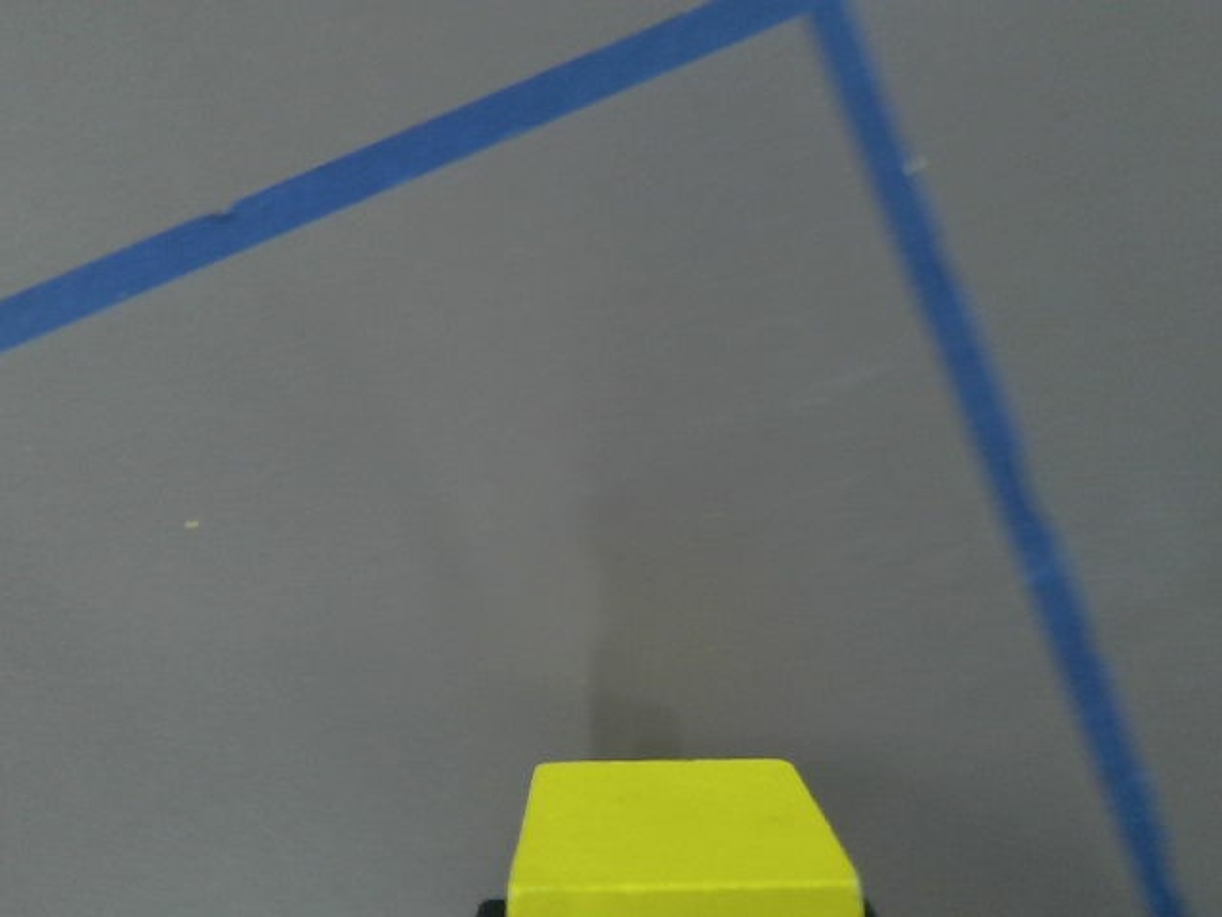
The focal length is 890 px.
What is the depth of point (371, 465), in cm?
18.1
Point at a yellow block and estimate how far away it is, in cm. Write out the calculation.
Position in the image: (625, 839)
Opposite edges: (520, 838), (835, 838)
Apparent size = 835 - 520 = 315 px
Physical size ≈ 4.8 cm
Distance from the camera = focal length · physical size / apparent size = 890 · 4.8 / 315 = 13.6 cm
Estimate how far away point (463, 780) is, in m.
0.183
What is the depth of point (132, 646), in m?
0.180
